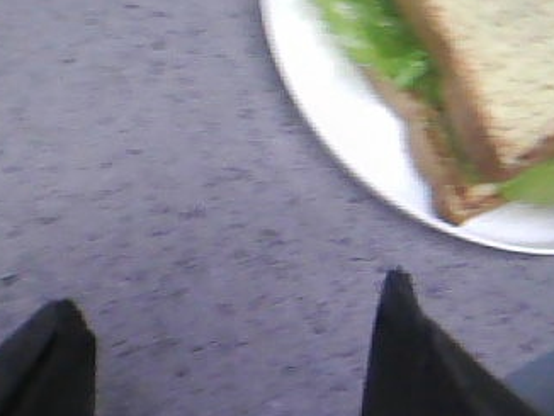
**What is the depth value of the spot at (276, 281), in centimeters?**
Around 28.5 centimeters.

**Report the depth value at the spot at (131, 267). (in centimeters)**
Around 27.4 centimeters.

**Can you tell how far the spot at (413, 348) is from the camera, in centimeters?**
Around 11.3 centimeters.

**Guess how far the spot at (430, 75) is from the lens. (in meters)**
Around 0.284 meters.

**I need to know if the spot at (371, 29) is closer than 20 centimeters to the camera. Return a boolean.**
False

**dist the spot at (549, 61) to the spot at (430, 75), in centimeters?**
Around 3.9 centimeters.

